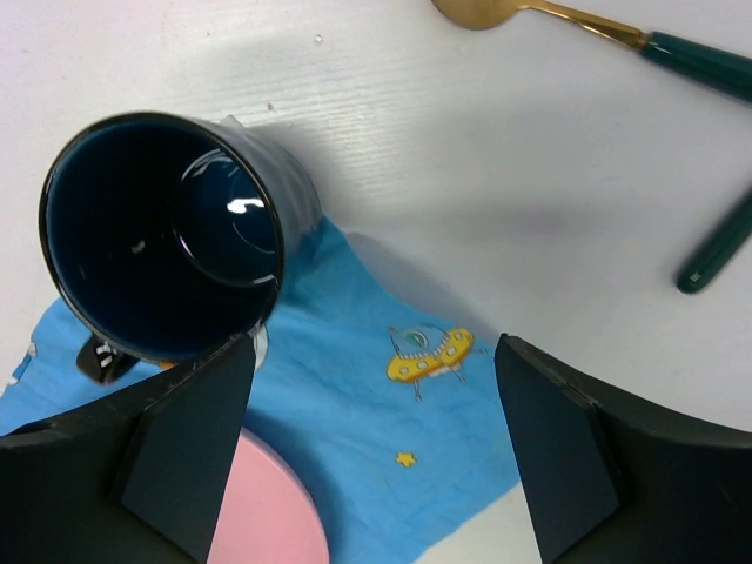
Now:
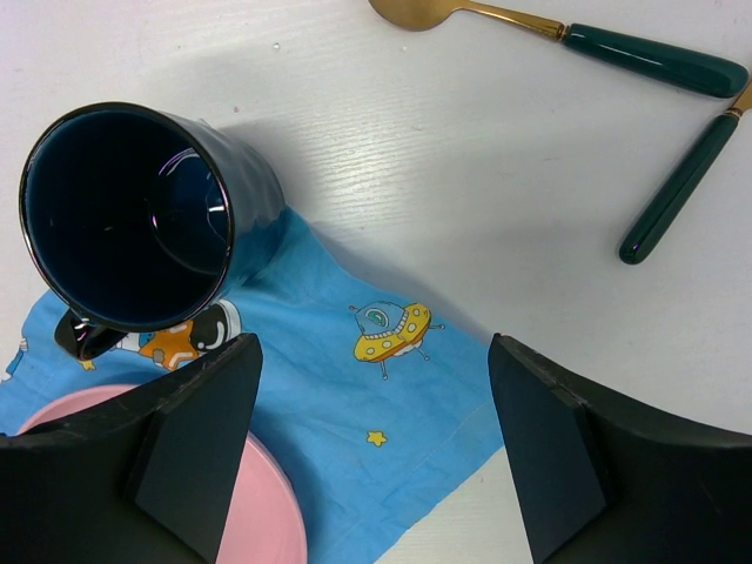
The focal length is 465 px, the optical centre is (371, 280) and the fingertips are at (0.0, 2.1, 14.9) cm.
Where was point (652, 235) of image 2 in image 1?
[713, 265]
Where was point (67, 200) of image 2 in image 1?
[89, 214]
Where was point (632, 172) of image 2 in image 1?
[699, 197]
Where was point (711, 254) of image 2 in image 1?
out of view
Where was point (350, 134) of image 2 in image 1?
[396, 140]
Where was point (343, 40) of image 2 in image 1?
[393, 35]
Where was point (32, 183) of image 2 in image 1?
[53, 199]
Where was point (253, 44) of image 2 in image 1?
[292, 34]
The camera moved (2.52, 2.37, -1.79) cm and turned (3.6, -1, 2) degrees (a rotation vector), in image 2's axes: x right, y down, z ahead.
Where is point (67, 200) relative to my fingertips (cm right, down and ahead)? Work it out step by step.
Same point in image 1: (89, 214)
Lens distortion: small
With the camera's turn undone = (89, 214) rotated by (-3.6, 1, -2) degrees = (100, 254)
Shift in y = 254 - 200 = 54 px
Pixels from centre = 254 - 280 = -26 px
Depth = (focal length × move down - pixels from centre × move ahead) / shift = (465 × 2.37 - (-26) × (-1.79)) / 54 = (1102.05 - 46.54) / 54 = 1055.51 / 54 = 19.5 cm
Right of the camera ≈ -13.0 cm
Down from the camera ≈ -3.4 cm
From the fingertips = (right, down, depth) - fingertips = (-13.0, -3.4, 19.5) - (0.0, 2.1, 14.9) = (-13.0, -5.5, 4.6) cm
Would the fingertips close on that exact spot? no
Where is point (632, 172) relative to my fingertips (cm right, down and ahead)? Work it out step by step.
Same point in image 1: (699, 197)
Lens distortion: small
With the camera's turn undone = (699, 197) rotated by (-3.6, 1, -2) degrees = (705, 214)
Shift in x = 705 - 632 = 73 px
Pixels from centre = 705 - 371 = 334 px
Depth = (focal length × move right - pixels from centre × move ahead) / shift = (465 × 2.52 - 334 × (-1.79)) / 73 = (1171.8 - (-597.86)) / 73 = 1769.66 / 73 = 24.2 cm
Right of the camera ≈ 13.8 cm
Down from the camera ≈ -5.7 cm
From the fingertips = (right, down, depth) - fingertips = (13.8, -5.7, 24.2) - (0.0, 2.1, 14.9) = (13.8, -7.8, 9.3) cm
Would the fingertips close on that exact spot? no
